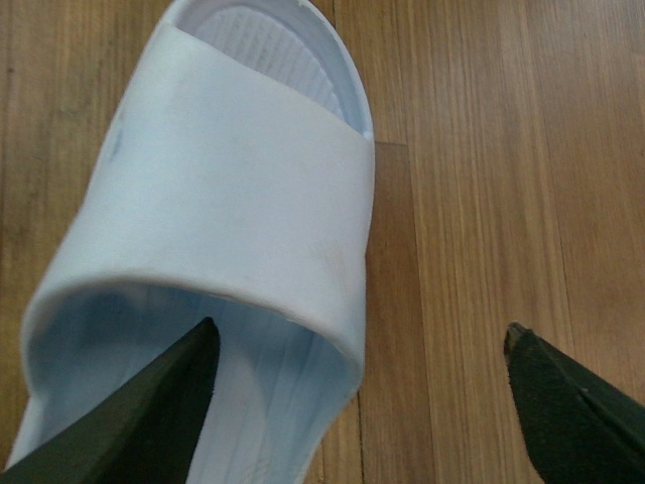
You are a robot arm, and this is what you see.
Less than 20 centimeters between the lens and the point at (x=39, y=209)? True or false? true
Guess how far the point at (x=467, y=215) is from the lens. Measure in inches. It's 8.1 inches away.
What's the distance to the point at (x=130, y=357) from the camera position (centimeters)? Looks like 11.5 centimeters.
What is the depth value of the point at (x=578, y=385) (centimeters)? Around 7.5 centimeters.
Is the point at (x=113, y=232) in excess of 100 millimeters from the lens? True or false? false
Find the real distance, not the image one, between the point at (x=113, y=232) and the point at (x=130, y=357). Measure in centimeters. About 4.9 centimeters.
